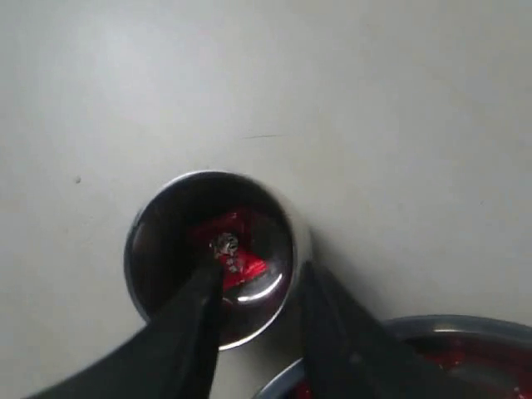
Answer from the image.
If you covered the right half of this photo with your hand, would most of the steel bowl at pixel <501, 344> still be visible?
No.
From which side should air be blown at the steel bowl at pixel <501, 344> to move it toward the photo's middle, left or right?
Right.
